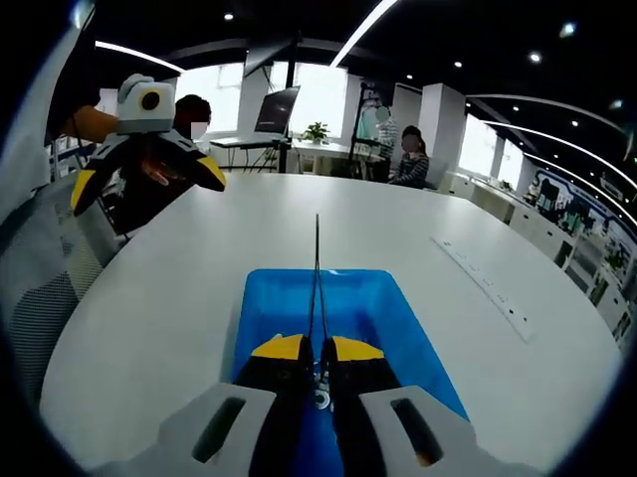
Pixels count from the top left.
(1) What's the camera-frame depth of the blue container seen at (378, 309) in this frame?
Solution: The blue container seen at (378, 309) lies at roughly 17.9 cm from the camera.
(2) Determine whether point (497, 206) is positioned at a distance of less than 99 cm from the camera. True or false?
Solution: False.
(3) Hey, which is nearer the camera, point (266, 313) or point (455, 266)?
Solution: Comparing point (266, 313) and point (455, 266), the smaller distance from the camera belongs to point (266, 313).
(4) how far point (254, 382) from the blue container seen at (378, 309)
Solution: The estimated distance from the blue container seen at (378, 309) to point (254, 382) is 14.2 cm.
